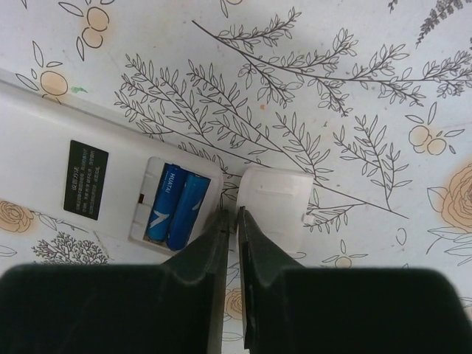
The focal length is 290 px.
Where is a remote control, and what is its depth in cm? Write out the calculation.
Position in the image: (81, 173)
Edges: (79, 225), (115, 124)
Size in pixels = √((115 − 79)² + (225 − 124)²) = 107 px
True size ≈ 5.2 cm
Depth = focal length × true size / size in pixels = 290 × 5.2 / 107 = 14.1 cm
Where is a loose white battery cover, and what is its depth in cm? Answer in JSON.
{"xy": [274, 198], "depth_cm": 14.8}
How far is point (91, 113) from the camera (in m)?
0.14
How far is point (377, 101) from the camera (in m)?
0.13
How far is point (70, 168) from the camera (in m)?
0.13
